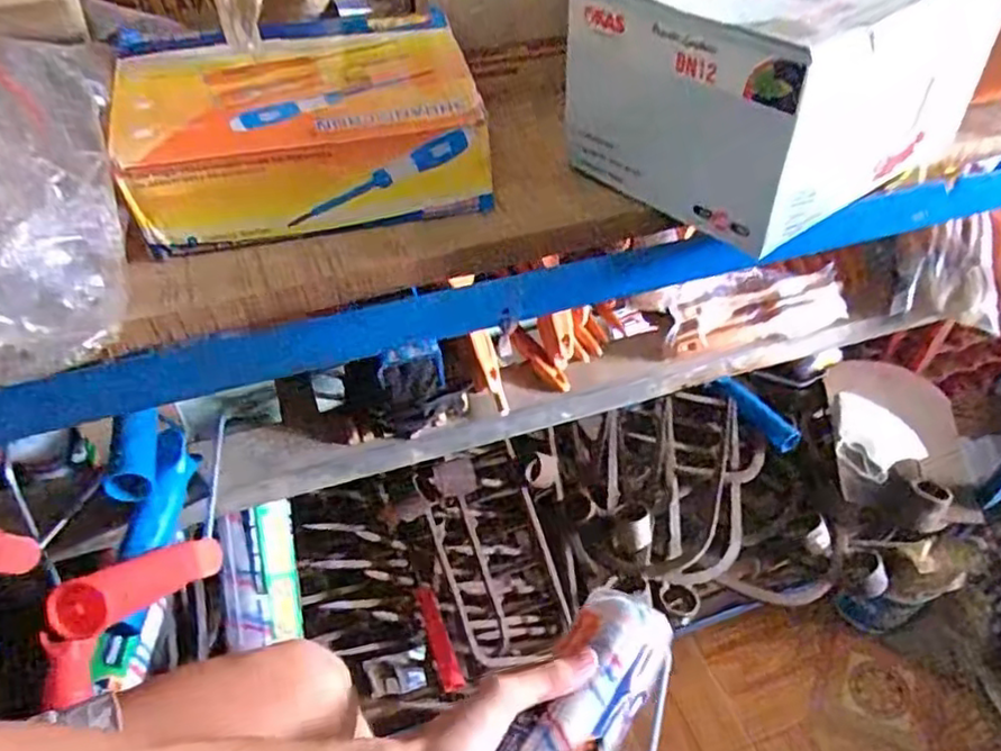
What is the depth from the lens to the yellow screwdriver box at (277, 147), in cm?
40.6
